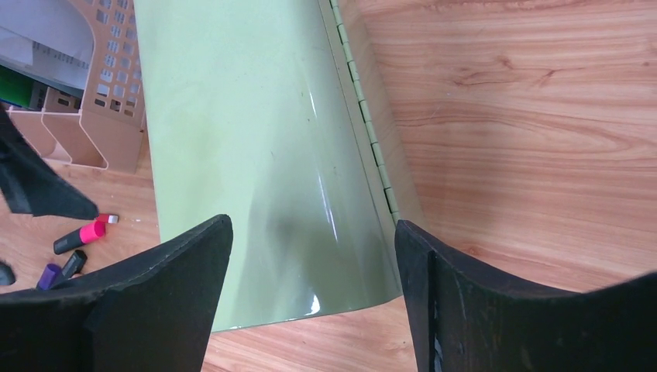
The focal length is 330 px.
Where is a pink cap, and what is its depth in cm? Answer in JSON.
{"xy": [92, 232], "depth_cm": 47.9}
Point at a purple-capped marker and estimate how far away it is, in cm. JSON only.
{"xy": [53, 270], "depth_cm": 50.8}
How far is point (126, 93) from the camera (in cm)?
46.3
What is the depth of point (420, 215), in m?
0.321
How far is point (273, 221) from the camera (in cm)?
17.7
